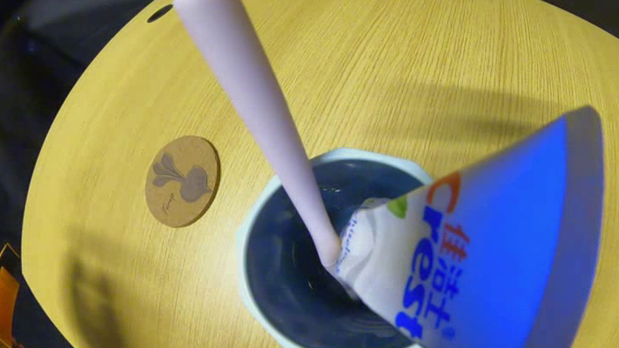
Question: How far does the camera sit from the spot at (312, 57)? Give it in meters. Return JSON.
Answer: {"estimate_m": 0.24}

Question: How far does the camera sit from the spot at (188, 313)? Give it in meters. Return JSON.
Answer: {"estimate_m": 0.19}

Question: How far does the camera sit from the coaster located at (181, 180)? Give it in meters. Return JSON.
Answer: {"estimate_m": 0.23}

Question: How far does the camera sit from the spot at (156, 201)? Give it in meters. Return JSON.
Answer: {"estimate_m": 0.23}

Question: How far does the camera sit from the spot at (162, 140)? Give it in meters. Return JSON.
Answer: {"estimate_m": 0.25}

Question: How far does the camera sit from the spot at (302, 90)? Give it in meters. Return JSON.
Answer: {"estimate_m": 0.23}

